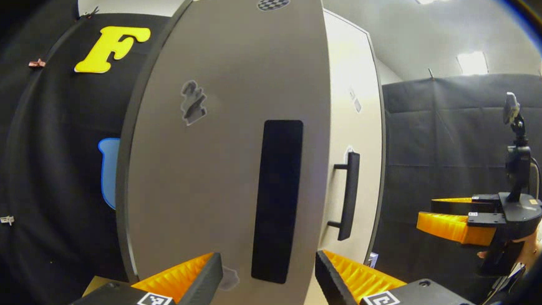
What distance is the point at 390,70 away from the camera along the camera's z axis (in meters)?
2.100

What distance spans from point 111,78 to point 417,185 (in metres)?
1.766

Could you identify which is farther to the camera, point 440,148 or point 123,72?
point 440,148

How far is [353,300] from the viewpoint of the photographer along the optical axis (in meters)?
0.067

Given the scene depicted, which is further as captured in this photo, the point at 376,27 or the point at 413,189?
the point at 376,27

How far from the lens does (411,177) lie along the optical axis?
108.6 cm

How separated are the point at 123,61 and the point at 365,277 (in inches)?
38.64

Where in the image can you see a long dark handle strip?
(276,201)

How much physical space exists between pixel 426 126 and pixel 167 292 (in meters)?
1.467

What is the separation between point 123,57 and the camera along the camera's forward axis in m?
0.579

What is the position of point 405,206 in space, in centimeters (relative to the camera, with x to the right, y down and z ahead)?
(90.5, 40.1, 107.8)

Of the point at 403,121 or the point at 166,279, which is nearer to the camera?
the point at 166,279

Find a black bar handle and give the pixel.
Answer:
[350, 196]

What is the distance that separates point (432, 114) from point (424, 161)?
358 millimetres

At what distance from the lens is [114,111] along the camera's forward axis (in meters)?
0.569

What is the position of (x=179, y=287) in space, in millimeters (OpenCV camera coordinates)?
(-53, 88, 82)

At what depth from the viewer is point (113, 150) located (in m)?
0.567

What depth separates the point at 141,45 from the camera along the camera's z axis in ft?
2.043

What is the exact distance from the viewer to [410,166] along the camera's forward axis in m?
1.105
